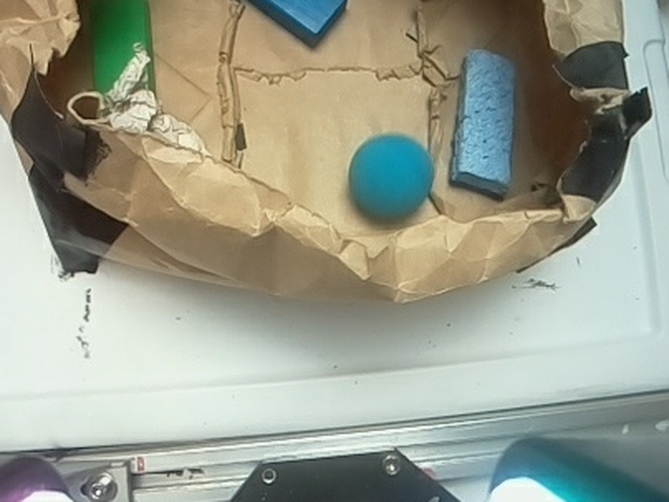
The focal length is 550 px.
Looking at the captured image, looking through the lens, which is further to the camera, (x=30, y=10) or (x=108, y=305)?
(x=108, y=305)

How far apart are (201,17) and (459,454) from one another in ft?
0.912

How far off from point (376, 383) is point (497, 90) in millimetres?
163

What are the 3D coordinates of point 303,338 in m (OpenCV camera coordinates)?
(-0.016, 0.046, 0.287)

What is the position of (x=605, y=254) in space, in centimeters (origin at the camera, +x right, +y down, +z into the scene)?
(14.8, 0.2, 31.0)

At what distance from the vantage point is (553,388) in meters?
0.297

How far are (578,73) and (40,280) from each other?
268 mm

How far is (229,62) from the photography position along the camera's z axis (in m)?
0.305

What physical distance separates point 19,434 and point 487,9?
34.7 cm

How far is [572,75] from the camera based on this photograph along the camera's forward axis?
0.696 ft

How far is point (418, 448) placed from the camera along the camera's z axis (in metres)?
0.286

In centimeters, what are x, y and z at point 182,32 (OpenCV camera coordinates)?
(-8.4, -12.3, 30.5)

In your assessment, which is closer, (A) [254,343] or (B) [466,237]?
(B) [466,237]

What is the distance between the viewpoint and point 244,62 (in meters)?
0.306

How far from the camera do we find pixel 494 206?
30.2 centimetres

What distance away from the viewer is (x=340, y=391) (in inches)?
11.22

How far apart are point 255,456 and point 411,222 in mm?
148

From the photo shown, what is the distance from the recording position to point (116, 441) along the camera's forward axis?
270 mm

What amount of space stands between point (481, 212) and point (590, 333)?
0.289 ft

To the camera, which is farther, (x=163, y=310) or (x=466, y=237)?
(x=163, y=310)

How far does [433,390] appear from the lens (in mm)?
290
